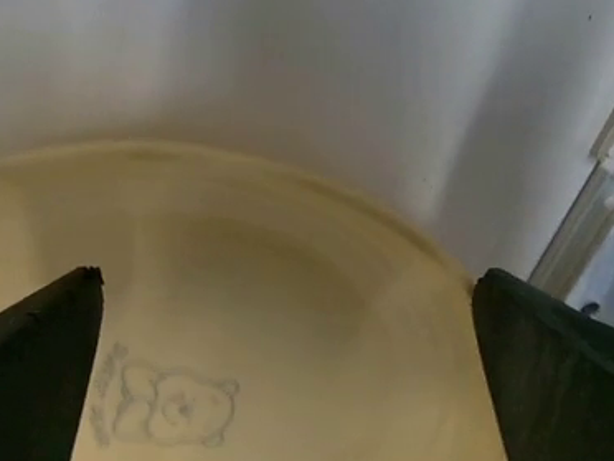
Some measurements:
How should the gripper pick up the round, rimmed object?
Grip it gently by the rim, keeping it level

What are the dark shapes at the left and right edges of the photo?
Most likely the gripper's fingers

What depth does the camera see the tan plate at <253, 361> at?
Around 7.5 inches.

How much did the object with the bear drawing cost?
Can't tell from the photo

